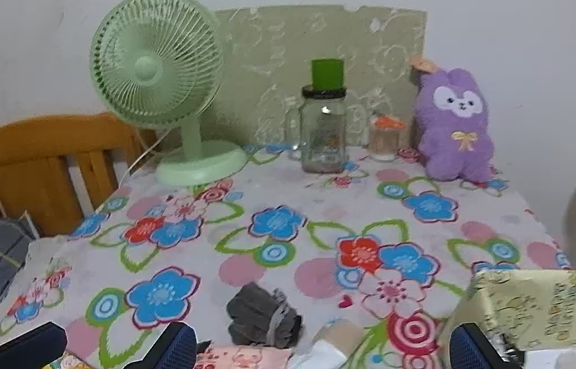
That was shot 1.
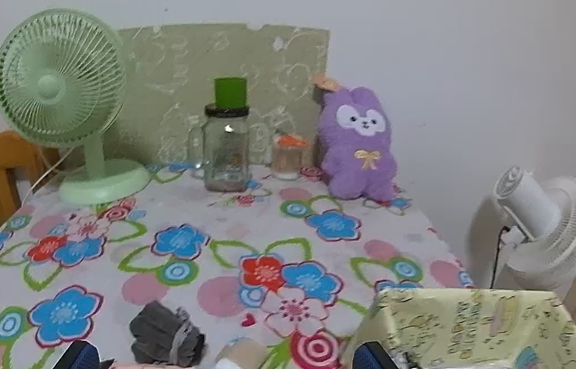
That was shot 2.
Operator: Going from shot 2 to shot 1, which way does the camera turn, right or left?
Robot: Left.
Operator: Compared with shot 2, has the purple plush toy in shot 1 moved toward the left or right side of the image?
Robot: Right.
